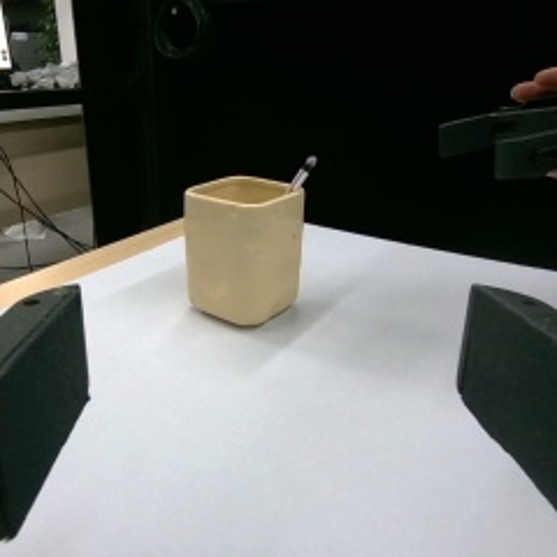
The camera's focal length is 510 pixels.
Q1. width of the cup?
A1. about 97 mm

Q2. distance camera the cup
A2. about 387 mm

